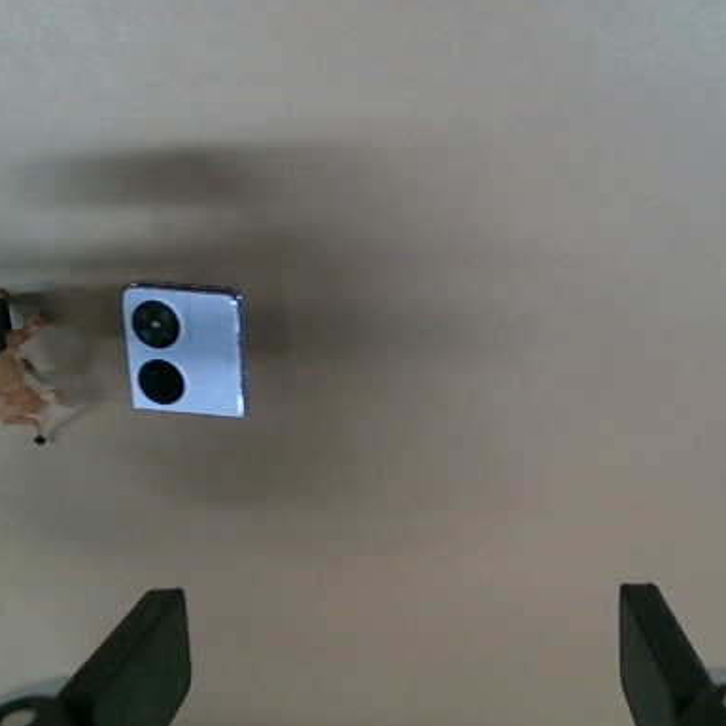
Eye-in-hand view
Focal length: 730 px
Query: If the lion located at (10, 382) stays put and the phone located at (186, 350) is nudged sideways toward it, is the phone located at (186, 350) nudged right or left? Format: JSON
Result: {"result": "left"}
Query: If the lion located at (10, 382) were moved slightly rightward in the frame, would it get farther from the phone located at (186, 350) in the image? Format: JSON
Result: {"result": "no"}
